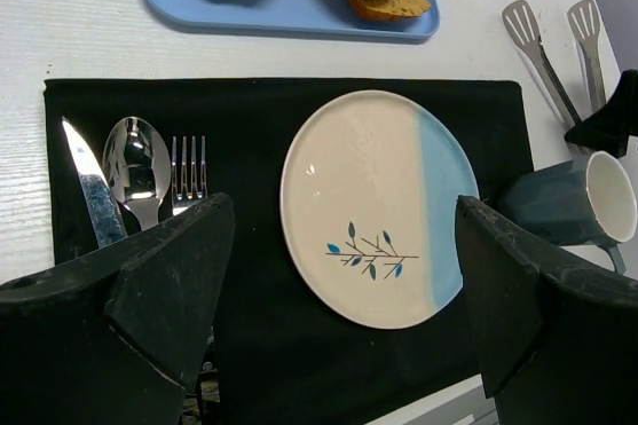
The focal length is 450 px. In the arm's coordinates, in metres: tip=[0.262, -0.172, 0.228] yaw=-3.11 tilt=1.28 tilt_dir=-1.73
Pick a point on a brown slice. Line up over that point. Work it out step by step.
Brown slice: pixel (406, 4)
Where the gripper would land: (199, 262)
Offset right in the image ≈ 0.167 m
Offset up in the image ≈ 0.266 m
Image right, in the arm's axes = (cos(yaw), sin(yaw)) = (cos(-3.11), sin(-3.11)) = (-1.000, -0.032)
Image up, in the arm's axes = (-sin(yaw), cos(yaw)) = (0.032, -1.000)
Move = offset right × image right + offset up × image up = 0.167 × (-1.000, -0.032) + 0.266 × (0.032, -1.000) = (-0.158, -0.271) m
Goal = tip + move = (0.262, -0.172) + (-0.158, -0.271) = (0.104, -0.443) m
Length of the move = √((-0.158)² + (-0.271)²) = 0.314 m
Already lined up (within 0.02 m)? 0.314 ≥ 0.02, so no
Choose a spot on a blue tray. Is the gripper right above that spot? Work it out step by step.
Blue tray: pixel (301, 4)
Where the gripper would land: (199, 262)
Offset right in the image ≈ 0.065 m
Offset up in the image ≈ 0.242 m
Image right, in the arm's axes = (cos(yaw), sin(yaw)) = (cos(-3.11), sin(-3.11)) = (-1.000, -0.032)
Image up, in the arm's axes = (-sin(yaw), cos(yaw)) = (0.032, -1.000)
Move = offset right × image right + offset up × image up = 0.065 × (-1.000, -0.032) + 0.242 × (0.032, -1.000) = (-0.057, -0.244) m
Goal = tip + move = (0.262, -0.172) + (-0.057, -0.244) = (0.205, -0.416) m
Length of the move = √((-0.057)² + (-0.244)²) = 0.251 m
Lined up (within 0.02 m)? 0.251 ≥ 0.02, so no
